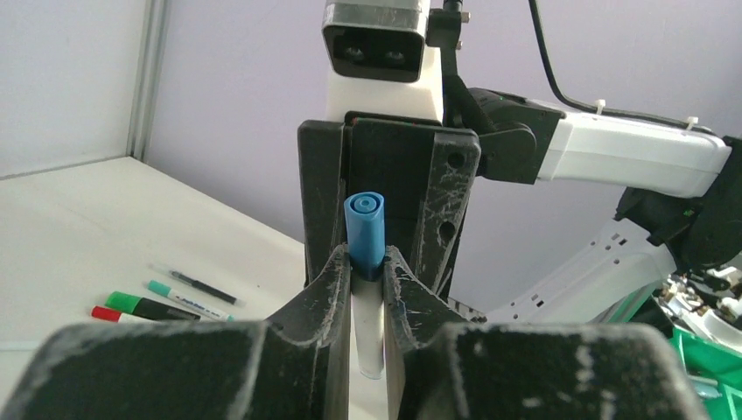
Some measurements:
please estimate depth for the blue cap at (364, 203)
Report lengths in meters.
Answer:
0.117 m.
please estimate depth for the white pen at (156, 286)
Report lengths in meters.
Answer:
0.494 m.
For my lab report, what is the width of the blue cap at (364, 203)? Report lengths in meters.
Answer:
It's about 0.012 m across.
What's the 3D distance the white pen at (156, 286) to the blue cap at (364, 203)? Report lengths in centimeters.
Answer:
I'd say 48.3 cm.
